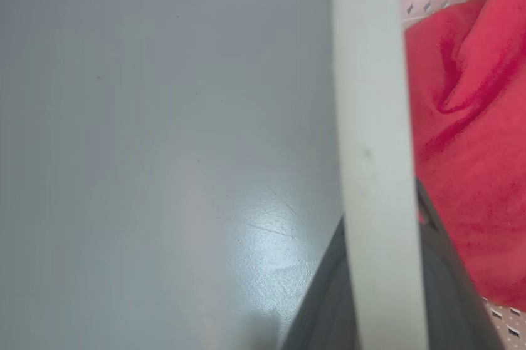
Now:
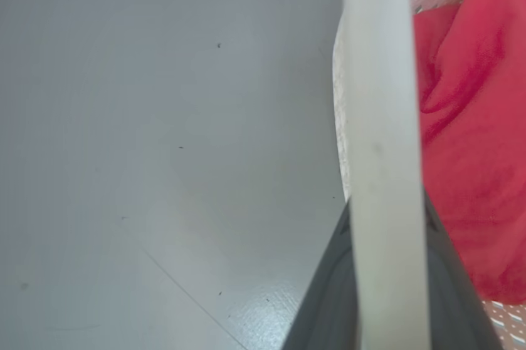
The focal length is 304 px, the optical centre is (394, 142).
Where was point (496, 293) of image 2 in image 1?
[513, 301]
